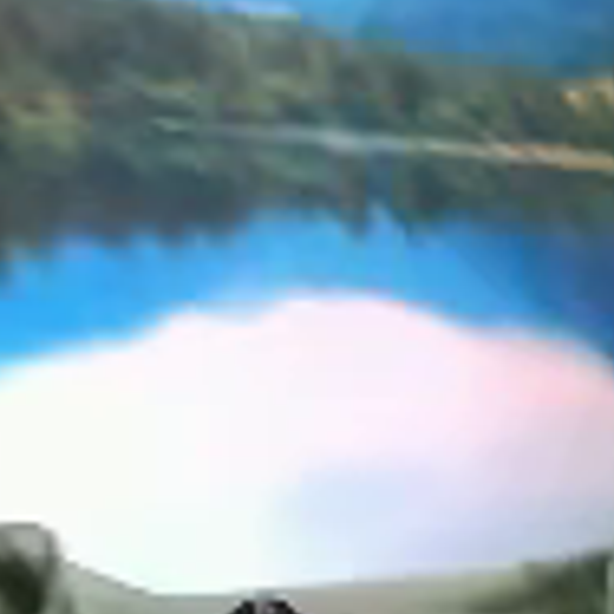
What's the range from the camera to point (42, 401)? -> 647 mm
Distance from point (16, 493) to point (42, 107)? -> 177 mm
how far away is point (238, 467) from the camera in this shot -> 674 mm
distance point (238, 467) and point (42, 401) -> 90 mm
